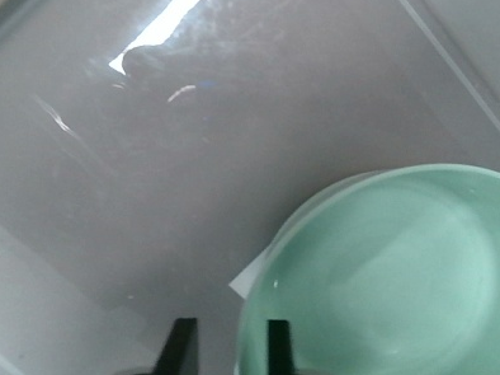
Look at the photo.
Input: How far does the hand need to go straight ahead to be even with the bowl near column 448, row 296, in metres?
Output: 0.039
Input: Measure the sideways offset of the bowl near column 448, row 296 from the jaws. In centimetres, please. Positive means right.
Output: 8.7
